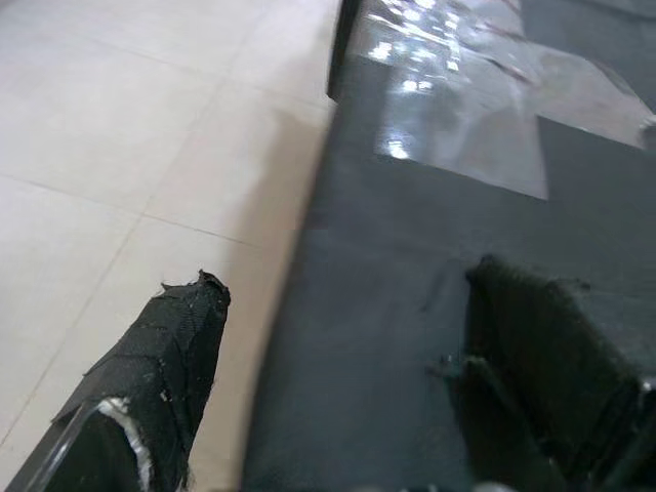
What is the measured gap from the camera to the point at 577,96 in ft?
0.57

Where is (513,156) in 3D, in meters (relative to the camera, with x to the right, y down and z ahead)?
(0.063, -0.032, 0.146)

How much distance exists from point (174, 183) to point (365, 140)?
86.2cm

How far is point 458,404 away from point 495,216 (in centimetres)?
6.2

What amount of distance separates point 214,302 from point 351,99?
3.50 inches

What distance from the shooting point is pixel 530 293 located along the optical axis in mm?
83

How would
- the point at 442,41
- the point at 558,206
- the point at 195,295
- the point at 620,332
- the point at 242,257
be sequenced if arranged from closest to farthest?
1. the point at 620,332
2. the point at 195,295
3. the point at 558,206
4. the point at 442,41
5. the point at 242,257

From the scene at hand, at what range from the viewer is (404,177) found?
132mm

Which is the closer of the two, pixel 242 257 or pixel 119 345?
pixel 119 345

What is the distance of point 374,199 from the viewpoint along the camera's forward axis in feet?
0.41

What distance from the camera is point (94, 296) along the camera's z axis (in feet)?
2.54

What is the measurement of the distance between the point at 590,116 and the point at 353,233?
12.1 cm

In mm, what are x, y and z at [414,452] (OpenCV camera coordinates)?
(18, 43, 89)

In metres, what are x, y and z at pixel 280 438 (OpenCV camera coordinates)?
(-0.011, 0.040, 0.089)

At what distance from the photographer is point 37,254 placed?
2.582ft

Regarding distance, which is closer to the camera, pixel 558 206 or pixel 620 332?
pixel 620 332

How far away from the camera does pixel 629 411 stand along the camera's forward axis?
0.06 meters

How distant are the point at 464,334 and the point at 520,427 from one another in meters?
0.02

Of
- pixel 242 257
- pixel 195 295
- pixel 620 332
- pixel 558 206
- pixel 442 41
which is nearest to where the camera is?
pixel 620 332

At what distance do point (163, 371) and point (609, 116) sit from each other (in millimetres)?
190

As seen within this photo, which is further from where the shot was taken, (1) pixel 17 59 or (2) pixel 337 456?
(1) pixel 17 59

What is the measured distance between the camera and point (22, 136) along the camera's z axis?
0.89 metres

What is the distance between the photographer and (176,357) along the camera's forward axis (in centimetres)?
7.2
